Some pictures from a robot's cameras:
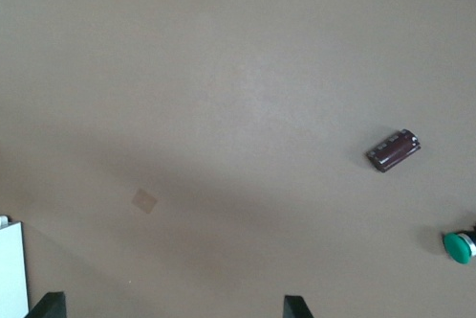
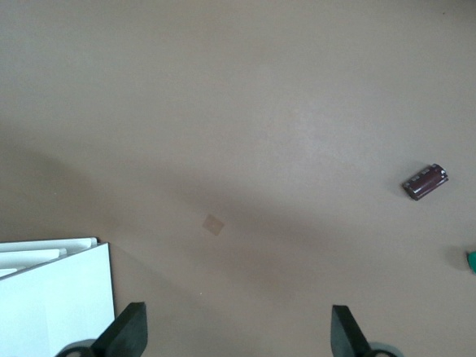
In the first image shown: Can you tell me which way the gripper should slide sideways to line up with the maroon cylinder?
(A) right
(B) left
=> A
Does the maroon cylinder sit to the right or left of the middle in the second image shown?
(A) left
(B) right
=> B
